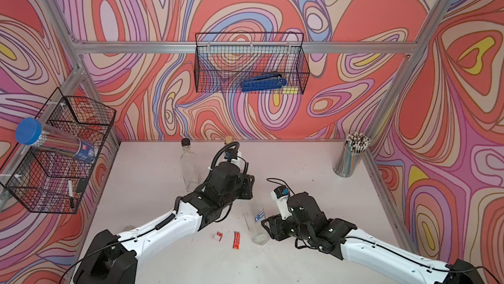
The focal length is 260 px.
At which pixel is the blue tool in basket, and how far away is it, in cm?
(264, 82), 82.9 cm
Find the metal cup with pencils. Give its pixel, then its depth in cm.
(356, 142), 96.8 cm
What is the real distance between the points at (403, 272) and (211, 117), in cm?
90.3
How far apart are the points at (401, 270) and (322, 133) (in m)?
0.85
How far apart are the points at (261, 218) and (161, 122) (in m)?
0.65
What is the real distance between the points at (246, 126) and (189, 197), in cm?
68.1
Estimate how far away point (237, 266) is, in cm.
87.0
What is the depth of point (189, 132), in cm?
122.2
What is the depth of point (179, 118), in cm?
117.7
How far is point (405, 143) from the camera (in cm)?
100.4
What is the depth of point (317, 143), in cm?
126.3
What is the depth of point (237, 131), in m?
1.24
